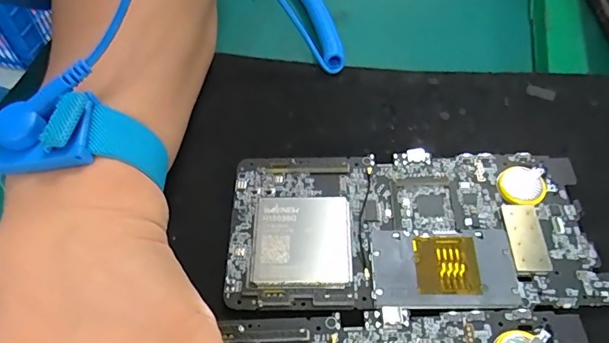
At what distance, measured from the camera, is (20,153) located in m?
0.152

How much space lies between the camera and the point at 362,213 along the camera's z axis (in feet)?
0.663

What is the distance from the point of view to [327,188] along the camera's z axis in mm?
210

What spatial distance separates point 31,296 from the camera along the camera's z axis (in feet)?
0.416

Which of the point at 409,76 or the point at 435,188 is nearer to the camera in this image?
the point at 435,188

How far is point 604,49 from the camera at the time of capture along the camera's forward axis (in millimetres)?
274

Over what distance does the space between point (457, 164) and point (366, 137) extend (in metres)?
0.048

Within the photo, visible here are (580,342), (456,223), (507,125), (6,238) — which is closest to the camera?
(6,238)

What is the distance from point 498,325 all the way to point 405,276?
3.8 centimetres

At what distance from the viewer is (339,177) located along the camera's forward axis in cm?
21.2

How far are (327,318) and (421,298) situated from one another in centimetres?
3.8

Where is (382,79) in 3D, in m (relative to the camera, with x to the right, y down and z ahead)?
(0.045, -0.053, 0.256)

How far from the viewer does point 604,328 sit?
0.174 meters

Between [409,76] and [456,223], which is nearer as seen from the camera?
[456,223]

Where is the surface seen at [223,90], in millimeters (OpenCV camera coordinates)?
(-44, -44, 245)

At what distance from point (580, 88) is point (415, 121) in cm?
9.2

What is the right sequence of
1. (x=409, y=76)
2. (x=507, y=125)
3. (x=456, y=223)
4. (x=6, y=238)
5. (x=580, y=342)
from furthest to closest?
(x=409, y=76), (x=507, y=125), (x=456, y=223), (x=580, y=342), (x=6, y=238)

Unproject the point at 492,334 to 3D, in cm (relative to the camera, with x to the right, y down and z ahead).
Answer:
(7.1, 6.2, 17.0)

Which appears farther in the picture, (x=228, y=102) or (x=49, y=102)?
(x=228, y=102)

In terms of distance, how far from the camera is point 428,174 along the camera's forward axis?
0.210 metres

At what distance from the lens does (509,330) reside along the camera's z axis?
0.557 ft

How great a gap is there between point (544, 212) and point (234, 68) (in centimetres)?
17.5

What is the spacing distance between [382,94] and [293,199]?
0.278 feet
